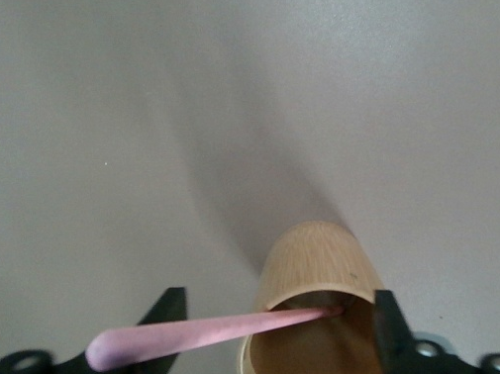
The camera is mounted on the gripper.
(1) What's the camera depth reading for the pink chopstick?
Solution: about 3.9 inches
(2) Tell me how far the end effector's fingertips are from the tan cup.
Solution: about 3.7 inches
(3) Should the jaws be shifted right to match up with the pink chopstick? Return a boolean.
Solution: false
